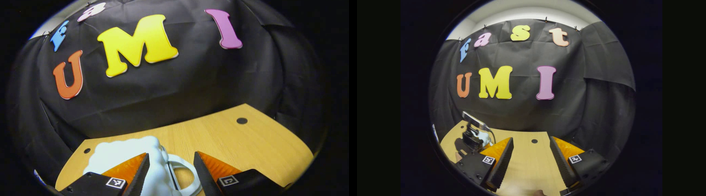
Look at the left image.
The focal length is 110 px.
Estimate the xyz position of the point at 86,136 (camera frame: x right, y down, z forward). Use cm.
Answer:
(-58.2, 26.5, 48.8)

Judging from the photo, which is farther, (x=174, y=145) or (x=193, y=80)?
(x=193, y=80)

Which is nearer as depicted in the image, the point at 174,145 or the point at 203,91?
the point at 174,145

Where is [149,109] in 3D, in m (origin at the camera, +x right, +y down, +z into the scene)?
(-0.112, 0.061, 0.478)

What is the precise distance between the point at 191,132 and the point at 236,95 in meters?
0.32

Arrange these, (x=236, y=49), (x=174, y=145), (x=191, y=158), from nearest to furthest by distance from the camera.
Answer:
(x=191, y=158) → (x=174, y=145) → (x=236, y=49)

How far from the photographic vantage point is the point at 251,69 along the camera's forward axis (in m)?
0.46

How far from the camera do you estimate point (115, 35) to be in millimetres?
366

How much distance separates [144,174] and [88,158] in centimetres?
50.8

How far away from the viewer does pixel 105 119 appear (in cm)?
47.0

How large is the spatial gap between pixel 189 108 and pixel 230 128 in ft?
0.71

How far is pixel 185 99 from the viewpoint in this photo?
1.580 ft

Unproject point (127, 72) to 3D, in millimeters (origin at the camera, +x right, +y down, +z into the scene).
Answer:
(-198, -127, 425)

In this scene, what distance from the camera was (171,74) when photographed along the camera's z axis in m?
0.44

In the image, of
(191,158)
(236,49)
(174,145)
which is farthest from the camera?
(236,49)

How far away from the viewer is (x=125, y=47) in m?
0.39

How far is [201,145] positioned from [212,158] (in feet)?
0.82

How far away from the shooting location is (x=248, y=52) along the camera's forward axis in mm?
435

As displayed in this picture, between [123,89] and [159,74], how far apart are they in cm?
17.7

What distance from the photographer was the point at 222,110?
522 mm

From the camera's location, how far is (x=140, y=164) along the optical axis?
0.329 ft

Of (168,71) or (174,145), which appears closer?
(174,145)

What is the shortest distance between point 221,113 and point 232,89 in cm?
14.7
